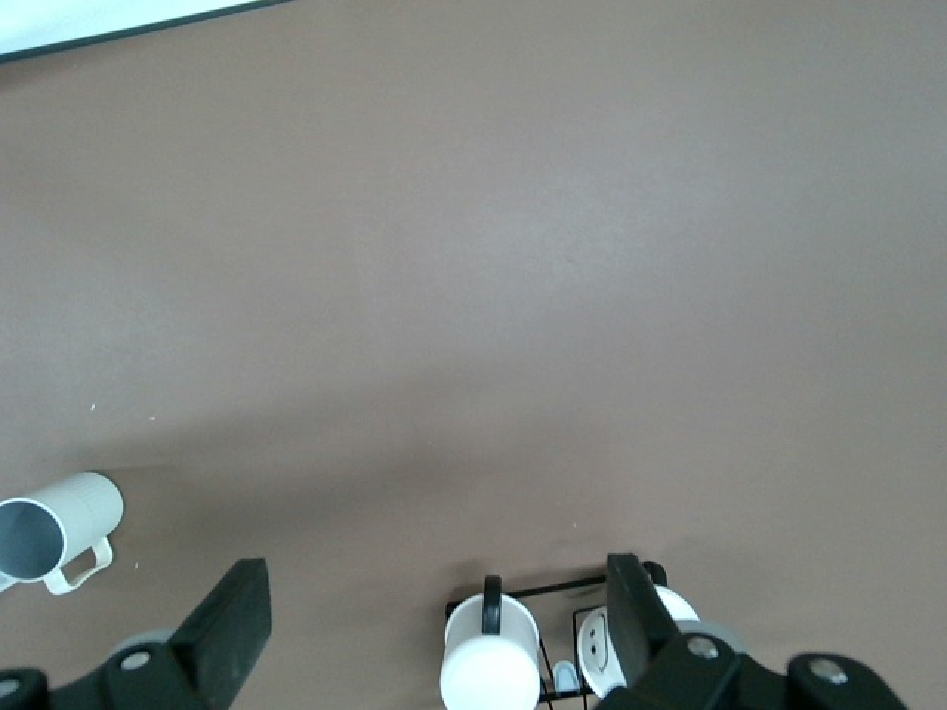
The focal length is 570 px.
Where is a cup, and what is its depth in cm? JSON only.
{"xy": [67, 518], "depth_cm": 55.1}
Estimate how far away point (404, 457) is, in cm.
62.6
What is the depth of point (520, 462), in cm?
62.3
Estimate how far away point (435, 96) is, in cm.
58.0
